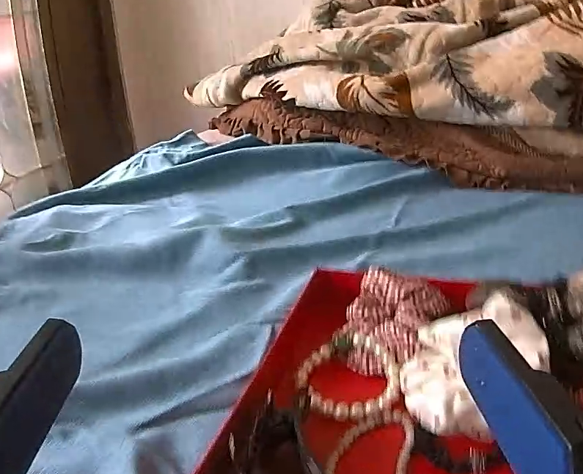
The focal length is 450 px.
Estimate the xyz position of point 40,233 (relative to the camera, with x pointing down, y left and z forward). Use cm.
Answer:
(0.2, 30.8, 49.4)

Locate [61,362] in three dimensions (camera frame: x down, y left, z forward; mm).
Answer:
(31, 54, 95)

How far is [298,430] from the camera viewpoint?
8.09 inches

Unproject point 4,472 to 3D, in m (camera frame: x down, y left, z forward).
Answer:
(0.047, 0.054, 0.065)

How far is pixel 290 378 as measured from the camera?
28.4cm

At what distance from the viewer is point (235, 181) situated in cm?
64.1

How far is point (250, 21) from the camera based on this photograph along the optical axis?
3.214ft

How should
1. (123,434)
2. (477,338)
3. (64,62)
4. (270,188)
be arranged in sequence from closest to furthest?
(477,338) → (123,434) → (270,188) → (64,62)

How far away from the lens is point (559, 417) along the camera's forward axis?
0.071 m

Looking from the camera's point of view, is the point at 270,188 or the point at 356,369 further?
the point at 270,188

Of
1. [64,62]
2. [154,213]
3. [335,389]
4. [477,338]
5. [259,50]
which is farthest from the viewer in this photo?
[64,62]

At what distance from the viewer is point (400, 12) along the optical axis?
731 millimetres

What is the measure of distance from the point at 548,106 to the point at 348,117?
33.6cm

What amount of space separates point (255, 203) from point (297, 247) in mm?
151

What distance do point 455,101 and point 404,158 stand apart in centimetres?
10.9

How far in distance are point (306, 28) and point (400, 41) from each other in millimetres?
253

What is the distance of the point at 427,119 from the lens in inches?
24.85

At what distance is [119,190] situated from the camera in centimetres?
61.6

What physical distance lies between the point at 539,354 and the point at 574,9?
0.559 meters

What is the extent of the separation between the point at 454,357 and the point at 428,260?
189 mm

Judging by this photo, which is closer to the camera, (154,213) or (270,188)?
(154,213)

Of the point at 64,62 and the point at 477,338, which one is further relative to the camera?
the point at 64,62

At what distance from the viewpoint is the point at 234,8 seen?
981 mm
